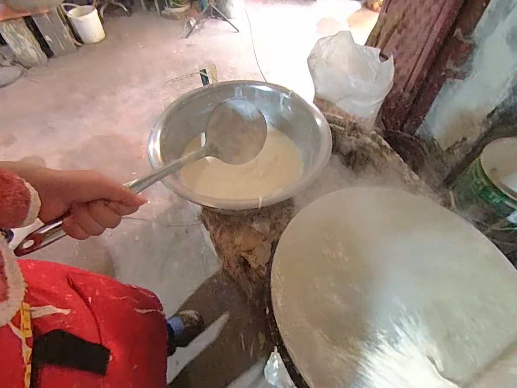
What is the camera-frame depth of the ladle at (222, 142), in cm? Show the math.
Edge pixels: (19, 256), (246, 100)
Physical size across the view: about 36.7 cm
Size in the image = sqrt((246 - 19)^2 + (256 - 100)^2) = 275 px
Focal length: about 290 px
Distance = focal length * physical size / size in the image = 290 * 36.7 / 275 = 38.7 cm
